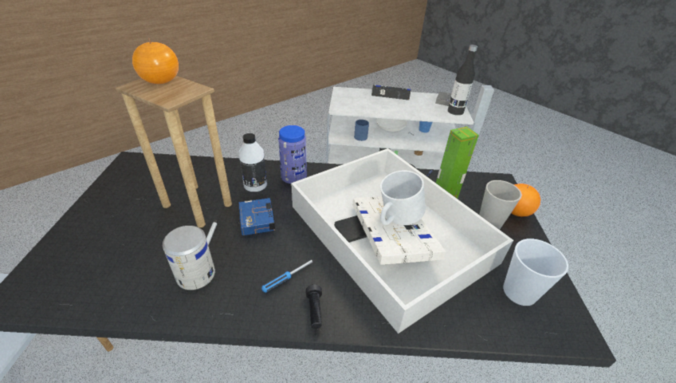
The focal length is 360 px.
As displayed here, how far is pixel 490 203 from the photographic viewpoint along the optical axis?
2.643 feet

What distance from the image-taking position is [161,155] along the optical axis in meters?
1.041

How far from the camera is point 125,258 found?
0.752 meters

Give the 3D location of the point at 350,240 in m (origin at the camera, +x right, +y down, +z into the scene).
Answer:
(0.028, 0.110, 0.803)

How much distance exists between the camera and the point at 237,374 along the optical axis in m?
1.485

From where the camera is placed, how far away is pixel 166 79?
686 mm

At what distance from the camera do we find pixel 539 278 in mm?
634

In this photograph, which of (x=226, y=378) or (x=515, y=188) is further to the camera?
(x=226, y=378)

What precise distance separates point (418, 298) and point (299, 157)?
1.527ft

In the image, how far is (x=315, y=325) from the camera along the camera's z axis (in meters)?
0.632

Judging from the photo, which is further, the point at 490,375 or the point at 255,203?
the point at 490,375

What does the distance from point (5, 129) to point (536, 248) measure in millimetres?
2851

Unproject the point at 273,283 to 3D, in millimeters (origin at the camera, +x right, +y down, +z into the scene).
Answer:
(-126, 181, 702)

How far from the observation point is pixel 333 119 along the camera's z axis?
6.240ft

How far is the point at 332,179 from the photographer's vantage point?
916mm

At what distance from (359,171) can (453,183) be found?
24.2 cm

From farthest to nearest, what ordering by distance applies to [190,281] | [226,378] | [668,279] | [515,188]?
[668,279], [226,378], [515,188], [190,281]

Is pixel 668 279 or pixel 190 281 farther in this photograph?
pixel 668 279

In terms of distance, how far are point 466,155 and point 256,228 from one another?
20.49 inches

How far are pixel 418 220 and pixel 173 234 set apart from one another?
0.509 metres

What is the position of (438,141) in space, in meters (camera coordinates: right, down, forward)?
(0.496, -0.247, 1.770)

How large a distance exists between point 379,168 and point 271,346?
0.548 m

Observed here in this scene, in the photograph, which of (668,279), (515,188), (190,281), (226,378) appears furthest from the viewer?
(668,279)
